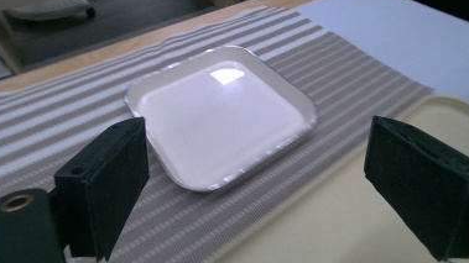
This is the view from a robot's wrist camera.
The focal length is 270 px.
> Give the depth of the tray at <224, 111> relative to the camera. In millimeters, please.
274 millimeters
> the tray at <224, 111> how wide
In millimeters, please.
150 millimeters
